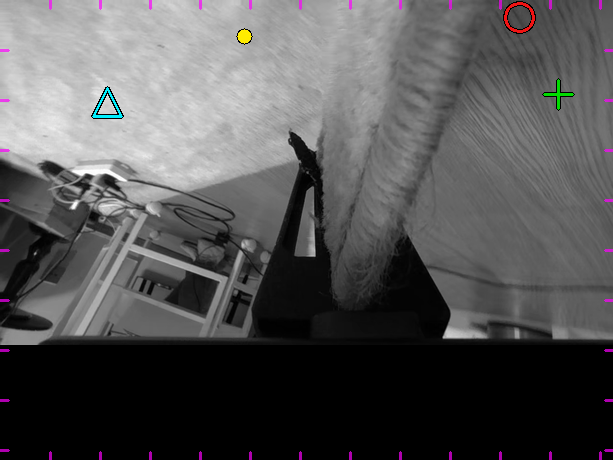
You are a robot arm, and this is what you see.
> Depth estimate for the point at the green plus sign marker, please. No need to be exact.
Approx. 0.30 metres.
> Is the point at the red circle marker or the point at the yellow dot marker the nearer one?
The point at the red circle marker.
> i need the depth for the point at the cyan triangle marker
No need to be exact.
Approx. 0.54 metres.
